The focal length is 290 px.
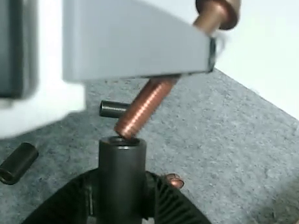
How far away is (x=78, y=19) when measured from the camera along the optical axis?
0.229ft

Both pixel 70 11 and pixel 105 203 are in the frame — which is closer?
pixel 70 11

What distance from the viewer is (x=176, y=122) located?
1.164ft

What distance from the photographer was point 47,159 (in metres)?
0.252

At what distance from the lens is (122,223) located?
113 millimetres

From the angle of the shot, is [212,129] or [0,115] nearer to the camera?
[0,115]

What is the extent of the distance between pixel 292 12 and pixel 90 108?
31.3 cm

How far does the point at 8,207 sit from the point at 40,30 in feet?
0.591

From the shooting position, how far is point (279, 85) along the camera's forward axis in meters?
0.461

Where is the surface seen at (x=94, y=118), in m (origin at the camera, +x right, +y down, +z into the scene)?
(-0.060, 0.007, 0.316)

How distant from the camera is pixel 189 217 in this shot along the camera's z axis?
0.313 ft

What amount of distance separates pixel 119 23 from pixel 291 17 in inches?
16.54

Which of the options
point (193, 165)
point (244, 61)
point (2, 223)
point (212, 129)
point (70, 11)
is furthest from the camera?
point (244, 61)

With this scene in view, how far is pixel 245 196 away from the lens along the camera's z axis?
29.0 centimetres

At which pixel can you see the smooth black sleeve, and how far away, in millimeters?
(121, 182), 112 millimeters

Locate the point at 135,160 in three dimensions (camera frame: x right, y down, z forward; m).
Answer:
(-0.005, 0.019, 0.113)

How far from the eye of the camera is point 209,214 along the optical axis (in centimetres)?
25.8

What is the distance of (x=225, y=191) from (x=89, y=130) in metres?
0.148
